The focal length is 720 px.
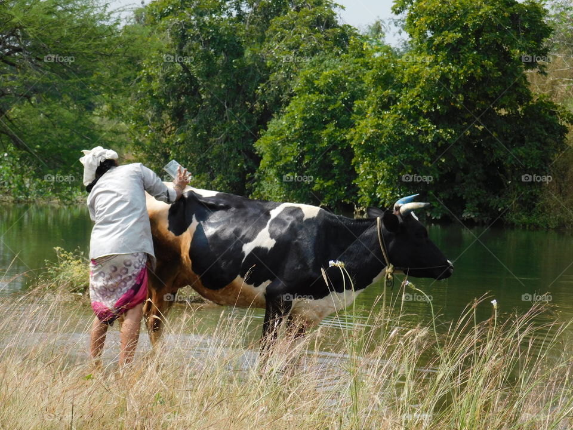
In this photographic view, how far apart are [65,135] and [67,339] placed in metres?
11.5

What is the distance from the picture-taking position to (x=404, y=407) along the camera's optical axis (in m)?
4.78

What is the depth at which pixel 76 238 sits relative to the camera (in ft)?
73.5

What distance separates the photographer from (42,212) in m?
39.1

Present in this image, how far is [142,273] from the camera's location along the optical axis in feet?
18.6

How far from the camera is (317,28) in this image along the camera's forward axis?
40.7 meters

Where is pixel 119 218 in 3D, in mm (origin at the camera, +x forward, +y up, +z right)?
(5641, -26, -1303)

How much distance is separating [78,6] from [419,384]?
15.0 meters

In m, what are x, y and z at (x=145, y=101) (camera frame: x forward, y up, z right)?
(41.56, 6.51, -8.12)

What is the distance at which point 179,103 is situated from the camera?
4153 centimetres

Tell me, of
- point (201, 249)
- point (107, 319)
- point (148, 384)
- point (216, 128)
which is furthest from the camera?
point (216, 128)

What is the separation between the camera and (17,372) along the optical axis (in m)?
4.68

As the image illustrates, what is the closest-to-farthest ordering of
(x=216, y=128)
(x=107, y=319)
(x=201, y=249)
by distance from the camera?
(x=107, y=319) → (x=201, y=249) → (x=216, y=128)

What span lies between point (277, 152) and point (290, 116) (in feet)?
6.88

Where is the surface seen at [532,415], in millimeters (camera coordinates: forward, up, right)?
(4723, -1313, 1610)

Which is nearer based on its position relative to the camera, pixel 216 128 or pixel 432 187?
pixel 432 187

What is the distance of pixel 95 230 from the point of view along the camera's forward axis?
567 cm

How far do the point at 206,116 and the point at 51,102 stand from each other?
23711 millimetres

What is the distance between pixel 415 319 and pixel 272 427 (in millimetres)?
6533

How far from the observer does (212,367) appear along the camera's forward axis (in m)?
5.04

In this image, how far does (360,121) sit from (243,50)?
38.9 feet

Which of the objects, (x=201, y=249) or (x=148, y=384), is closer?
(x=148, y=384)

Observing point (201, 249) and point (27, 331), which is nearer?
point (27, 331)
